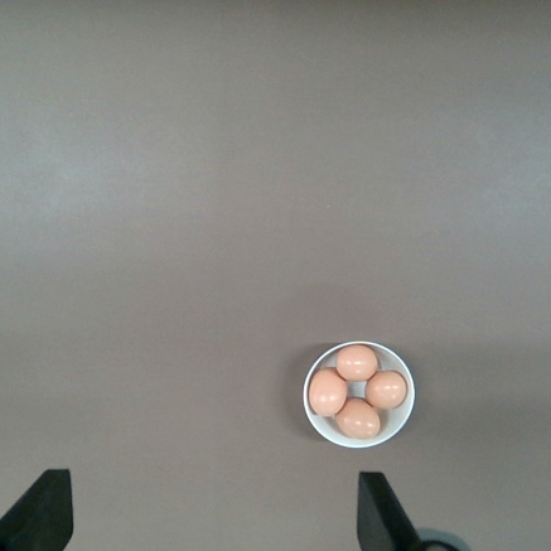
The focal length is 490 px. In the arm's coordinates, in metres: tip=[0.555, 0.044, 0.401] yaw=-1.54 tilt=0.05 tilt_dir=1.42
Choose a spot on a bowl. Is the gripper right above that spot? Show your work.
Bowl: pixel (358, 394)
Where the gripper would land: (255, 319)
Offset right in the picture ≈ 0.114 m
Offset up in the picture ≈ -0.084 m
Picture right, in the arm's axes = (cos(yaw), sin(yaw)) = (cos(-1.54), sin(-1.54)) = (0.031, -1.000)
Picture up, in the arm's axes = (-sin(yaw), cos(yaw)) = (1.000, 0.031)
Move = offset right * picture right + offset up * picture up = 0.114 * (0.031, -1.000) + (-0.084) * (1.000, 0.031) = (-0.080, -0.117) m
New position = tip + move = (0.555, 0.044) + (-0.080, -0.117) = (0.475, -0.073) m
Distance to move = sqrt((-0.080)^2 + (-0.117)^2) = 0.142 m
Lined up (within 0.02 m)? 0.142 >= 0.02, so no
